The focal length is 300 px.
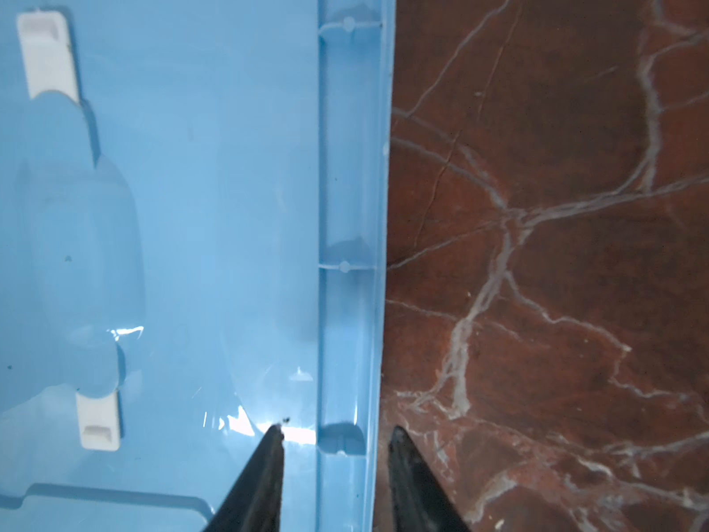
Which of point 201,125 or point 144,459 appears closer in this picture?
point 201,125

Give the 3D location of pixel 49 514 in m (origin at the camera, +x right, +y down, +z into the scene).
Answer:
(-0.155, 0.118, 0.139)

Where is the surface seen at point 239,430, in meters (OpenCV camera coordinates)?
(-0.052, 0.069, 0.130)

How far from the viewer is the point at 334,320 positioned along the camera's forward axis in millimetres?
121

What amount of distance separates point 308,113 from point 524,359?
126mm

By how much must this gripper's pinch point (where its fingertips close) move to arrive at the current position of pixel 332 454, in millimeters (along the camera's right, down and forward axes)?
(-1, 25, 35)

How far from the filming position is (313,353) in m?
0.124

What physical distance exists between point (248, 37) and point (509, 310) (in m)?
0.137

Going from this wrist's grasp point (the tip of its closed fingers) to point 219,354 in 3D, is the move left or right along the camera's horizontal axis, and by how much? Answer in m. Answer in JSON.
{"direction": "left", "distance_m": 0.049}

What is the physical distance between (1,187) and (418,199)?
168 mm

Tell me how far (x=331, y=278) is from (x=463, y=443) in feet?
0.302

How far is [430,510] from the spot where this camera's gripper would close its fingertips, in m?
0.040

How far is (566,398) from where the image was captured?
13.3 cm

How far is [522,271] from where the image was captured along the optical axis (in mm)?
123

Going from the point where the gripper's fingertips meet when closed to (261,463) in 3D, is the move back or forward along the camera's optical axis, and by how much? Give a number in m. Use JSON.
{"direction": "back", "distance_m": 0.020}

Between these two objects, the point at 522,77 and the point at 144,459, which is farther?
the point at 144,459

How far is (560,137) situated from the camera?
11.5 centimetres

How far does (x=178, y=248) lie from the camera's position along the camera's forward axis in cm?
11.5

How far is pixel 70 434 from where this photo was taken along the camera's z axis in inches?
5.13

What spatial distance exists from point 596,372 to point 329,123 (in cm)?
14.2

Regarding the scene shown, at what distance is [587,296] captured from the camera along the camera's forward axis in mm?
125

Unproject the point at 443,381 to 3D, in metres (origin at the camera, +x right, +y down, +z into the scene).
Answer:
(0.038, 0.046, 0.132)

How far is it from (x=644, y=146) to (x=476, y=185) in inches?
2.29

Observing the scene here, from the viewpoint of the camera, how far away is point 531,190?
4.64 inches
